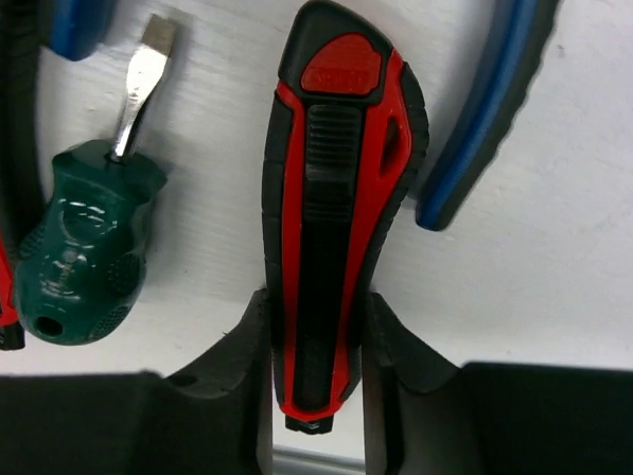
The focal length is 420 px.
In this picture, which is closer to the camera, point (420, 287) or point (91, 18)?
point (91, 18)

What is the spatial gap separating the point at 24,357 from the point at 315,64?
171 millimetres

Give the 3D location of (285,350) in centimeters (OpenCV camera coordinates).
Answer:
(-0.7, 2.7, 10.1)

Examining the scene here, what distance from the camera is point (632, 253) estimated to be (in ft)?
0.435

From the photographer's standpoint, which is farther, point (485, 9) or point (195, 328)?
point (195, 328)

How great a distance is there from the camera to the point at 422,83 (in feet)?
0.348

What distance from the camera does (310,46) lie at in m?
0.088

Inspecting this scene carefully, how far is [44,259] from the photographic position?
0.359ft

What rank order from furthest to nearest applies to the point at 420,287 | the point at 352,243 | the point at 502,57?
the point at 420,287, the point at 352,243, the point at 502,57

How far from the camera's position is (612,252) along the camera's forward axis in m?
0.133

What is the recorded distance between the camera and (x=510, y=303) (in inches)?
5.77

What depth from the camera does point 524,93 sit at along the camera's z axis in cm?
9.3

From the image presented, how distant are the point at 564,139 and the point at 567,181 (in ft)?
0.045

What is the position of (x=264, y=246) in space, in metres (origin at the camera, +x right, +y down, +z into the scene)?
(-0.014, 0.002, 0.115)

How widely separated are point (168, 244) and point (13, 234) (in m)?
0.042

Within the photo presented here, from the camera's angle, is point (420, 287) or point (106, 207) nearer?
point (106, 207)

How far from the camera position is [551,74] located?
104mm

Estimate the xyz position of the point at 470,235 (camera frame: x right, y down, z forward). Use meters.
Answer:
(0.049, -0.001, 0.131)

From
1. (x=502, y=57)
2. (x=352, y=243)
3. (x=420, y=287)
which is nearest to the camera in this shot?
(x=502, y=57)

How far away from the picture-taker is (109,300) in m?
0.117

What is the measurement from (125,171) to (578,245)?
0.138m

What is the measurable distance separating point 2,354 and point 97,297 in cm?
9.7

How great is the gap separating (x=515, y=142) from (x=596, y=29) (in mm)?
31
